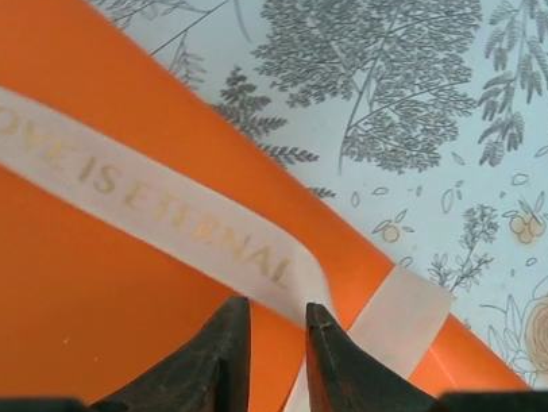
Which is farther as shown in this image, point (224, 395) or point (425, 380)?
point (425, 380)

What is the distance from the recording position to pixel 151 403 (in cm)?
7.6

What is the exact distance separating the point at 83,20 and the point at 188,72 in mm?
54

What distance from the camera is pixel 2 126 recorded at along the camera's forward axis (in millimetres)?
169

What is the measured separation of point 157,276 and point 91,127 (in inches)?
2.14

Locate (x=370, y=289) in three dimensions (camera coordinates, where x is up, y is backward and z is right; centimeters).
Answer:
(-3.0, -18.5, 3.4)

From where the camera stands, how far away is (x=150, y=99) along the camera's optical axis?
0.19m

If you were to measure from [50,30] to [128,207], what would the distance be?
6.9 cm

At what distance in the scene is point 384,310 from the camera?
0.18 metres

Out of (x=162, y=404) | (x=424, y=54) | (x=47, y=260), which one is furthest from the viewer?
(x=424, y=54)

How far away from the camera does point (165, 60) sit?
23.5cm

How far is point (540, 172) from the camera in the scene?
25.2 cm

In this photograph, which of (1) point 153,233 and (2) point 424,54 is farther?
(2) point 424,54

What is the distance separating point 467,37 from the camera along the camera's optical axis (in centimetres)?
26.2

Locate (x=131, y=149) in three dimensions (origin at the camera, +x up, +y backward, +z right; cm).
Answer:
(1.9, -17.9, -4.8)

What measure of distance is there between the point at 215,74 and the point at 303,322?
0.15 meters

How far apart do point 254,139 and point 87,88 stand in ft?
0.25

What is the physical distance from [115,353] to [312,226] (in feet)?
0.26

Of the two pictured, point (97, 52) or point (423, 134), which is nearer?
point (97, 52)

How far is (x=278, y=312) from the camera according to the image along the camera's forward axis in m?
0.17

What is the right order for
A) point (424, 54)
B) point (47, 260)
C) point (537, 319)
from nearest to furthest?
point (47, 260), point (537, 319), point (424, 54)

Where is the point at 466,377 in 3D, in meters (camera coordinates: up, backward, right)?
(-0.060, -0.180, 0.067)

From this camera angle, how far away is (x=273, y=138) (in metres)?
0.23
